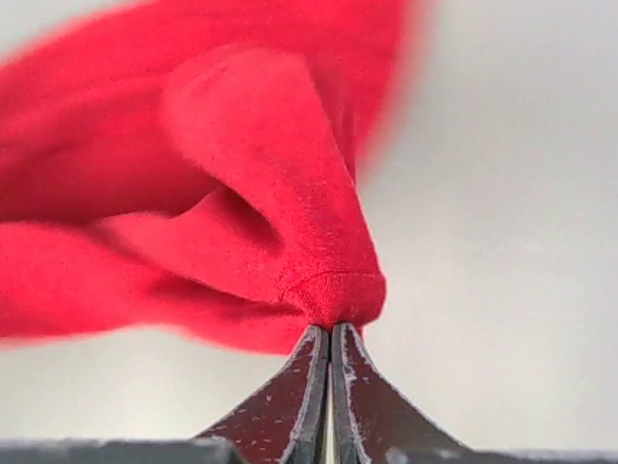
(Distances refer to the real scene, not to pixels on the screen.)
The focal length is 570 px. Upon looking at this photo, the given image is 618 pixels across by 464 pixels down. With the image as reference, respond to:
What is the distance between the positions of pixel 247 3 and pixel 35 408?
364mm

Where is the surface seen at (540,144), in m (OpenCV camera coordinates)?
(0.160, -0.060, 0.381)

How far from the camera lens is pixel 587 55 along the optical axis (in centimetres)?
37.2

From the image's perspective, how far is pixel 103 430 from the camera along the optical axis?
1.510 ft

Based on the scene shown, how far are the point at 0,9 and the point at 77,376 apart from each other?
0.968 ft

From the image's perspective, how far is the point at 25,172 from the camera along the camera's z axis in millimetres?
448

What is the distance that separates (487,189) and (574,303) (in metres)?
0.10

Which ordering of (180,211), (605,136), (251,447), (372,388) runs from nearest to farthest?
(251,447), (372,388), (605,136), (180,211)

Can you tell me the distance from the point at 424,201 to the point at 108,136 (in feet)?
0.79

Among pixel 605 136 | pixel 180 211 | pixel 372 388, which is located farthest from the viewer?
pixel 180 211

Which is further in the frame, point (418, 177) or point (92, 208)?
point (92, 208)

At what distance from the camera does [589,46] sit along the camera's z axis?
0.37 meters

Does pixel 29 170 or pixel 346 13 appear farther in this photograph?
pixel 29 170

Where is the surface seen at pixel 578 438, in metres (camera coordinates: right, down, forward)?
(0.193, 0.148, 0.385)

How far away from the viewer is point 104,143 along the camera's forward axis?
0.44 meters

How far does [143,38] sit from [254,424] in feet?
1.33

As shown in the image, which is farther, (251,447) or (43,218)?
(43,218)

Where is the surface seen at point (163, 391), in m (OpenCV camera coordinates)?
(-0.115, 0.126, 0.448)

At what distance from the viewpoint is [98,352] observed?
45.7 cm

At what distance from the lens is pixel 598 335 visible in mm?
379

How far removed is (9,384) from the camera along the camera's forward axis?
476 mm

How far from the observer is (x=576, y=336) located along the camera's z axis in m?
0.38

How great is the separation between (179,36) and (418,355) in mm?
292
